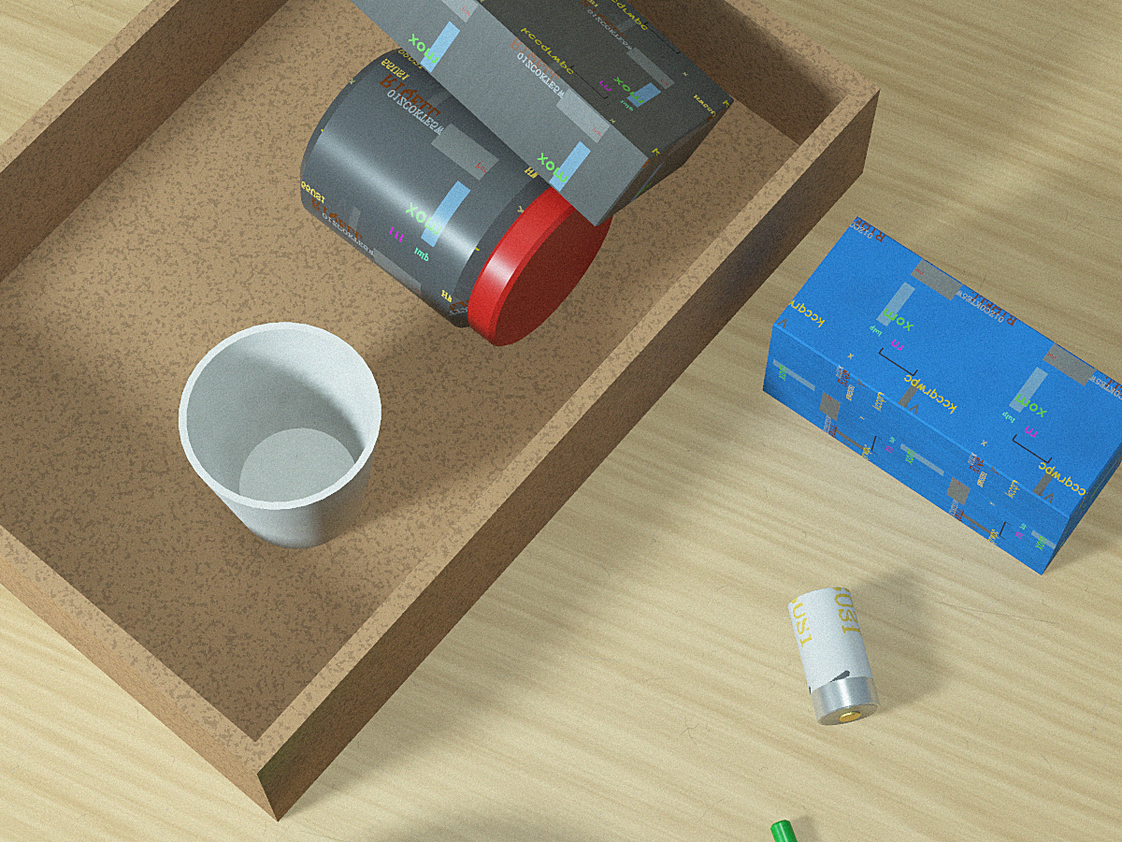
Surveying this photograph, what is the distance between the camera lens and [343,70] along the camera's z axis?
1.19 metres

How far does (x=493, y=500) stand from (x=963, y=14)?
34.2cm

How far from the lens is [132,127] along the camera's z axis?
1.16 m

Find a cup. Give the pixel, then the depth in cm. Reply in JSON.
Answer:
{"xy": [283, 430], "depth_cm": 111.9}

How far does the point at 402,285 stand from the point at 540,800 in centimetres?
23.4

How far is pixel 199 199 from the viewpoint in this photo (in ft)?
3.82

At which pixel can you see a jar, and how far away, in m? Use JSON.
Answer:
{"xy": [444, 203], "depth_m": 1.072}

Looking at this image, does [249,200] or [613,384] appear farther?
[249,200]

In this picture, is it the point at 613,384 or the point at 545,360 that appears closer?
the point at 613,384

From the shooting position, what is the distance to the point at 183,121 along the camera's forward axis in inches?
46.46

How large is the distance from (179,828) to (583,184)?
0.30 m

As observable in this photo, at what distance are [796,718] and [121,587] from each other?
282mm

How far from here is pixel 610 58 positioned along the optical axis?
3.540 ft

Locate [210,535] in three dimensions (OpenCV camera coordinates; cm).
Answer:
(-14.5, 4.8, 110.6)

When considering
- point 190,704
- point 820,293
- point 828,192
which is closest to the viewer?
point 190,704

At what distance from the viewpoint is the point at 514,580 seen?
1.10 m

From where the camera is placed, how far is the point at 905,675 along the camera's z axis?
1.08 metres

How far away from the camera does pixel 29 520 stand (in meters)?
1.11

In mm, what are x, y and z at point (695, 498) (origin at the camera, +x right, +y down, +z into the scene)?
(56, 32, 1114)
